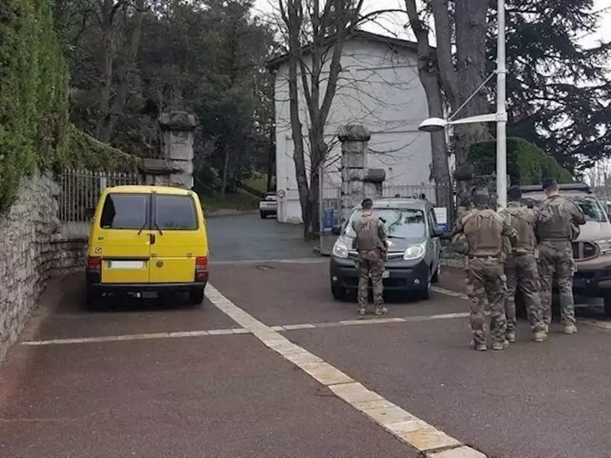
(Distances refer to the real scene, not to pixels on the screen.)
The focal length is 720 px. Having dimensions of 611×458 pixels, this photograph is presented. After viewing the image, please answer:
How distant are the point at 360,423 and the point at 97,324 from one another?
559cm

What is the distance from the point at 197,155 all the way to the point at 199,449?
45249mm

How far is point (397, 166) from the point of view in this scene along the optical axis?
121ft

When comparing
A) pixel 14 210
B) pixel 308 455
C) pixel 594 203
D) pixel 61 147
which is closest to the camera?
pixel 308 455

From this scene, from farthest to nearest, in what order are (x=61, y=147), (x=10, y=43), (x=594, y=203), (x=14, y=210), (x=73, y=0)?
(x=73, y=0) → (x=61, y=147) → (x=594, y=203) → (x=14, y=210) → (x=10, y=43)

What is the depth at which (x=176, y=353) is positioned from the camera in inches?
314

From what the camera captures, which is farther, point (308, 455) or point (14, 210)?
point (14, 210)

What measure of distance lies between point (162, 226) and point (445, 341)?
4803 mm

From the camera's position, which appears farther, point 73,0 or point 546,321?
point 73,0

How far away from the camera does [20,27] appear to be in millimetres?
7367

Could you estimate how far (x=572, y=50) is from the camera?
3049 cm

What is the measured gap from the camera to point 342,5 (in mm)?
23504

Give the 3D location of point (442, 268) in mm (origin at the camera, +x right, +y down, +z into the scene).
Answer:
(3291, 948, 17027)

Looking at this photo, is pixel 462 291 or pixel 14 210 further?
pixel 462 291

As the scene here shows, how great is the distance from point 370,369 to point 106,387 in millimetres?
2522

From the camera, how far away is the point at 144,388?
6496 millimetres

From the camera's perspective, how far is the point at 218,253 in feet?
65.0

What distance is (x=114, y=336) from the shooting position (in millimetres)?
9075

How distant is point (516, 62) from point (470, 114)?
13232 millimetres

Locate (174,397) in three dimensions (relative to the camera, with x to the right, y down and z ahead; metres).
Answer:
(-1.12, 1.45, 6.18)

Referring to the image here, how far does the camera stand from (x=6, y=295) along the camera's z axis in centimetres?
776

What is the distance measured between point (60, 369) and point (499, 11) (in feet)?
37.2

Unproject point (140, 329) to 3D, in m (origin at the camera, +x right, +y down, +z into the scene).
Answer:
(-2.17, 1.33, 9.49)
